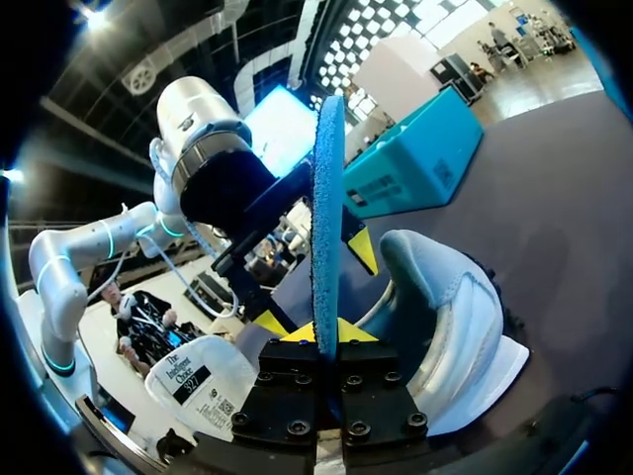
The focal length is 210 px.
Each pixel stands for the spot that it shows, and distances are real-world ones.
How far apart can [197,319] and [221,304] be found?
0.741 meters

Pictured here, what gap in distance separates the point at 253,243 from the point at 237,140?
0.094m

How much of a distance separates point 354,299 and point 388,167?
0.771 feet

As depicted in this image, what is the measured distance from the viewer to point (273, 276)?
272.2 centimetres

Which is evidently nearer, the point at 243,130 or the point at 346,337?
the point at 346,337

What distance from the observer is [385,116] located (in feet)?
16.571

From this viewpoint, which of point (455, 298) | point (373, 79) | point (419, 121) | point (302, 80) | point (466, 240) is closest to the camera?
point (455, 298)

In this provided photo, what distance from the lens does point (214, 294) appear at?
408.2 centimetres

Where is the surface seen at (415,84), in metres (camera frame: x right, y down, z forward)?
(2.098, -3.897, 3.690)

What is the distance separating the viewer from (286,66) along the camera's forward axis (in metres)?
4.365

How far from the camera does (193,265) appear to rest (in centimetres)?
451.1

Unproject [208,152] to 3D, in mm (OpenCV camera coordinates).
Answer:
(-74, -55, 103)

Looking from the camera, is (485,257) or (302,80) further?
(302,80)

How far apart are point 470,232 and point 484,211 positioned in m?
0.040

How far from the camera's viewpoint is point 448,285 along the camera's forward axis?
93 mm

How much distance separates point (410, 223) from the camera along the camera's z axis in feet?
1.210

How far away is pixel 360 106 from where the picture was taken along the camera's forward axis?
5275 mm

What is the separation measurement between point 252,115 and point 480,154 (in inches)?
67.06

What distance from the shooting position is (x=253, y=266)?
2.567m

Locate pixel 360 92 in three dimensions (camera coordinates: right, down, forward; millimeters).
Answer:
(889, -4450, 4932)

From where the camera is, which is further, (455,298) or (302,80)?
(302,80)

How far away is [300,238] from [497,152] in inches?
111.38

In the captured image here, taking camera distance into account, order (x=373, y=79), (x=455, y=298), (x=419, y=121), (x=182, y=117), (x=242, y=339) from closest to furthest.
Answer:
(x=455, y=298), (x=182, y=117), (x=419, y=121), (x=242, y=339), (x=373, y=79)
